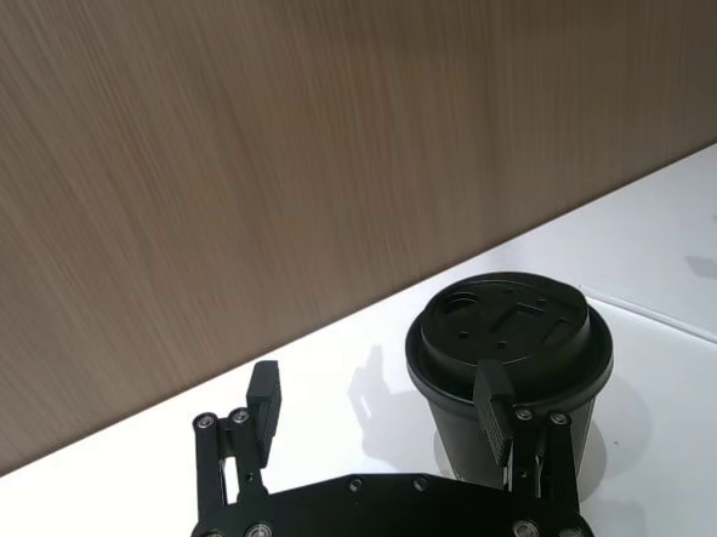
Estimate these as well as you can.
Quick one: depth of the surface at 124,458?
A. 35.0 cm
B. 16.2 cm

A. 35.0 cm

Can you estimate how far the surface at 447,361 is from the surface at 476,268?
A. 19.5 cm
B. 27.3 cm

B. 27.3 cm

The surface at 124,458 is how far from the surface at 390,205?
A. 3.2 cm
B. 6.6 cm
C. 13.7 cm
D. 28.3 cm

D. 28.3 cm

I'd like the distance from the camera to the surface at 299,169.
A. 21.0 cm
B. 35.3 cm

B. 35.3 cm

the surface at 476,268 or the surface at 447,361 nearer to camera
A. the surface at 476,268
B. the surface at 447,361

B. the surface at 447,361

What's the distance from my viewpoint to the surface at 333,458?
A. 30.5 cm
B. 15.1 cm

A. 30.5 cm

